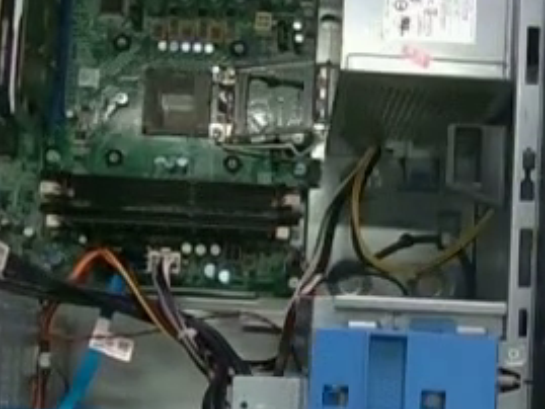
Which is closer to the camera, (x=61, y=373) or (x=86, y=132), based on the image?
(x=61, y=373)

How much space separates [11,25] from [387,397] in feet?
0.95

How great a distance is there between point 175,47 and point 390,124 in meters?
0.15

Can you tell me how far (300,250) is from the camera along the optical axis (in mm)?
505

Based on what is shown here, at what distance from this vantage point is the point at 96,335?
0.45 meters

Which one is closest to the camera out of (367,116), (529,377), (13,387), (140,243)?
(529,377)

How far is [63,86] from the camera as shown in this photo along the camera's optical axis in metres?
0.52

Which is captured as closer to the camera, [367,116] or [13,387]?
[13,387]

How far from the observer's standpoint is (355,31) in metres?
0.38

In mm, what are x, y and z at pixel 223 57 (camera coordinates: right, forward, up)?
(-30, 530, 92)

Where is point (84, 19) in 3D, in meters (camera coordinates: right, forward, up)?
(-0.120, 0.537, 0.116)

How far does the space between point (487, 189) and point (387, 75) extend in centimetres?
7.0

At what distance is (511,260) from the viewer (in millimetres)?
356

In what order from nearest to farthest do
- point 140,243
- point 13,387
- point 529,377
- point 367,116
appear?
point 529,377, point 13,387, point 367,116, point 140,243

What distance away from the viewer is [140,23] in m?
0.53

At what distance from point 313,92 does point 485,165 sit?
17.3 cm

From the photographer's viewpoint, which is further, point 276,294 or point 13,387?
point 276,294

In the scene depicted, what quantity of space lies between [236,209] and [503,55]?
19.4 centimetres

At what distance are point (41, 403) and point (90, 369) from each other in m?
0.03

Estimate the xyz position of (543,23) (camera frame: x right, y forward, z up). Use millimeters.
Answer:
(122, 373, 81)

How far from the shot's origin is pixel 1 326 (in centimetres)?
39.0

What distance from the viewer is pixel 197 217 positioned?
1.656ft

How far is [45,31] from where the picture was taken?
491mm
